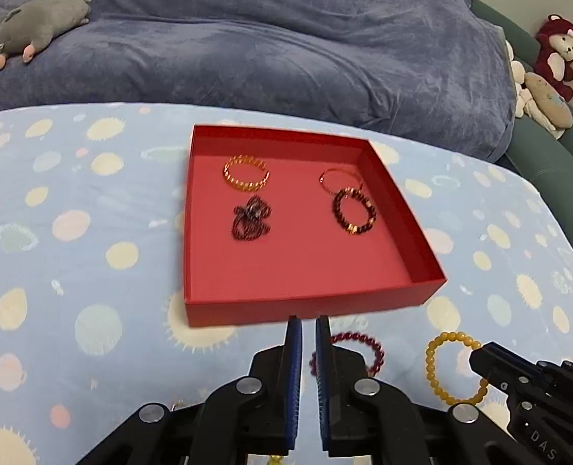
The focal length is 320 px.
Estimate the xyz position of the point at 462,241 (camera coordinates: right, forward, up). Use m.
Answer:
(0.252, 0.405, -0.012)

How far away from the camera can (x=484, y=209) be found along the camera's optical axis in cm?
47.9

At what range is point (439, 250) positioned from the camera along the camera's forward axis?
382mm

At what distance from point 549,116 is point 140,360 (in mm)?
2092

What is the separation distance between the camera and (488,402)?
0.247 metres

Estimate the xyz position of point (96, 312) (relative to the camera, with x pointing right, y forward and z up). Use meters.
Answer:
(-0.171, 0.240, -0.069)

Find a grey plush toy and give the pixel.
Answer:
(39,23)

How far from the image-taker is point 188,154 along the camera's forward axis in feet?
1.317

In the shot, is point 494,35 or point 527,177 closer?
point 527,177

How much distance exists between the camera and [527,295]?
36.3 centimetres

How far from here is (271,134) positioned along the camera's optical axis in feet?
1.300

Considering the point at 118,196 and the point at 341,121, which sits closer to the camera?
the point at 118,196

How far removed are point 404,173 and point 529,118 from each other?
5.197 feet

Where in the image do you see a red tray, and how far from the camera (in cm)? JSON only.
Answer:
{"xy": [307, 306], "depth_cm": 25.5}

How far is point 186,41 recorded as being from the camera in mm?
822

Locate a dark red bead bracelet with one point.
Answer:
(356, 343)

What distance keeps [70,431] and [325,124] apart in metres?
0.554

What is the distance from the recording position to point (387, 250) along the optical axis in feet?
1.178

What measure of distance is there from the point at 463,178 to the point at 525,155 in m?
0.830

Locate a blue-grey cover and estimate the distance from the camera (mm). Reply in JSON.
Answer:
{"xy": [255, 36], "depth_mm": 906}
